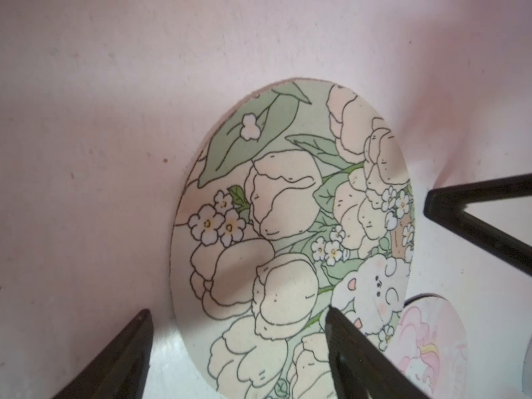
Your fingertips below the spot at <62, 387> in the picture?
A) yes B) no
B
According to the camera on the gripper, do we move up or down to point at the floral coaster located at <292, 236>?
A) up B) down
A
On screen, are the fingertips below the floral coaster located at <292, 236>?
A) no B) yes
B
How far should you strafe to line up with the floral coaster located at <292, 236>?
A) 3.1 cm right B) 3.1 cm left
A
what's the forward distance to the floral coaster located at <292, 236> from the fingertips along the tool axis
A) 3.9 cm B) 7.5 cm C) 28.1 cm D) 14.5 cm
A
